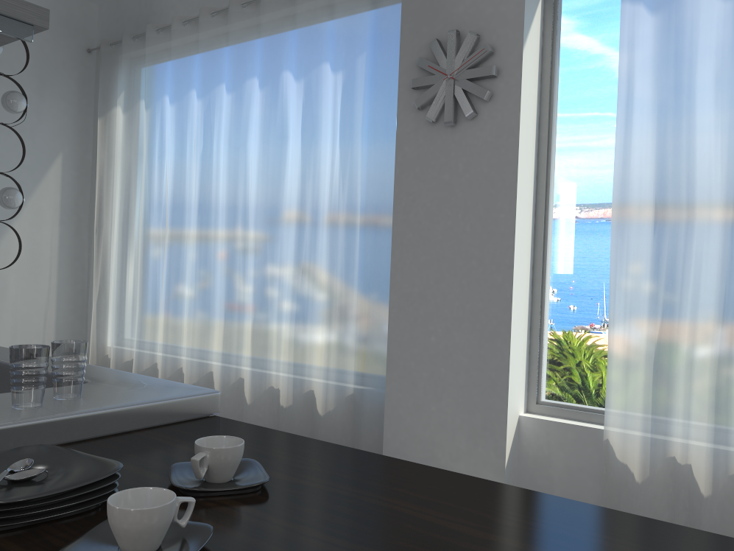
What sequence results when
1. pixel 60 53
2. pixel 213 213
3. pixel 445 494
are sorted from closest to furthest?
pixel 445 494 → pixel 213 213 → pixel 60 53

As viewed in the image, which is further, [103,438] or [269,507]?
[103,438]

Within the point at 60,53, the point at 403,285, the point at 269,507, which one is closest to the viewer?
the point at 269,507

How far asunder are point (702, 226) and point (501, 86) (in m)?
1.19

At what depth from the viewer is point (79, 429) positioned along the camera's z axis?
1.25m

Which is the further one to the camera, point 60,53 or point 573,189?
point 60,53

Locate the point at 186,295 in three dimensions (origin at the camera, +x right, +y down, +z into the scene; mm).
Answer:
(-1364, 148, 4938)

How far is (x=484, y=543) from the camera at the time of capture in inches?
33.3

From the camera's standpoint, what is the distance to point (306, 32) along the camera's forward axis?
13.9 feet

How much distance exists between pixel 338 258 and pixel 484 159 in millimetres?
1128

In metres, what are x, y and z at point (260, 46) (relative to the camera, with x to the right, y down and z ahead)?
(-0.73, -1.56, 4.47)

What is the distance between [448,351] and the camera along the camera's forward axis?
11.5ft

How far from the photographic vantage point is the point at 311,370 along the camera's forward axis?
4214mm

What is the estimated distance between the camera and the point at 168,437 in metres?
1.31

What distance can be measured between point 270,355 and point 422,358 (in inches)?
49.4

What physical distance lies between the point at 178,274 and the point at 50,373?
3.32m

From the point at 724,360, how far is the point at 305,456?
227 cm

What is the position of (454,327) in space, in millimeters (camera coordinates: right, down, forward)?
(468, 277, 3487)

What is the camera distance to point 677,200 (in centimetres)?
294

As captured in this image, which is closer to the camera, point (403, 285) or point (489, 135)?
point (489, 135)

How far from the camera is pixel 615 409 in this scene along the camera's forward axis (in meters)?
3.08

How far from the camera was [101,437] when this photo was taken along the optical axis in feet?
4.24

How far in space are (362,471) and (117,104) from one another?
5.19 meters
